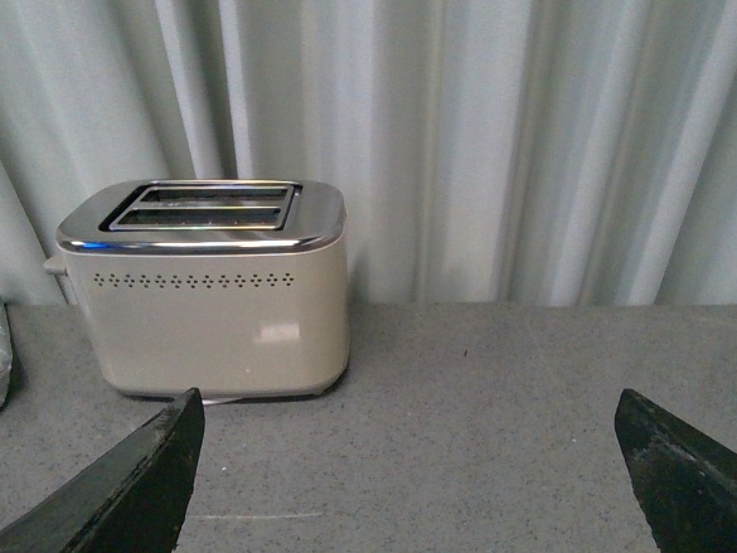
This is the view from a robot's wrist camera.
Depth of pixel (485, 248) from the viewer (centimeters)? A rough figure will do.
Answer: About 64 centimeters.
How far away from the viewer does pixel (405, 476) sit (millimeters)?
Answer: About 417 millimeters.
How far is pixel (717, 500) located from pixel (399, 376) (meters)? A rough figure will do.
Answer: About 0.46 meters.
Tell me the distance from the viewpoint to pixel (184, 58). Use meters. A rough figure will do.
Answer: About 0.53 meters.
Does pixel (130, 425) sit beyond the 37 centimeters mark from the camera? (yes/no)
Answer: Yes.
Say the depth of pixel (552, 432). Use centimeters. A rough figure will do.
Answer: About 46 centimeters.
